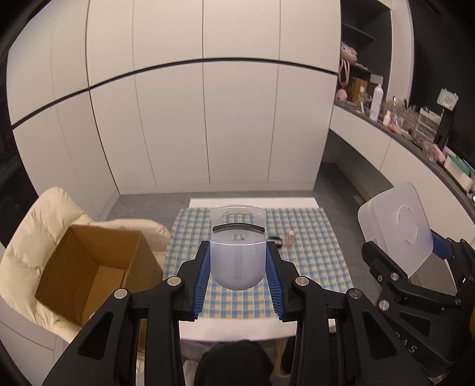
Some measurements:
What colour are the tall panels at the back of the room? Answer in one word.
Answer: White
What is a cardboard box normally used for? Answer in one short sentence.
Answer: It is used for storing or carrying things.
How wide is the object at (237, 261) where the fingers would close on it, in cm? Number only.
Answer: 3.5
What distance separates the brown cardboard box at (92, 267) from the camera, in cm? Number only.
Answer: 47.6
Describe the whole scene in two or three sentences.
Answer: The photo shows an indoor space with tall white panels along the back and a surface with a grid pattern in the middle. An open tan box-like object is on the left, and some small items sit on shelves on the right. Pale, rounded translucent pieces and black parts appear in the foreground.
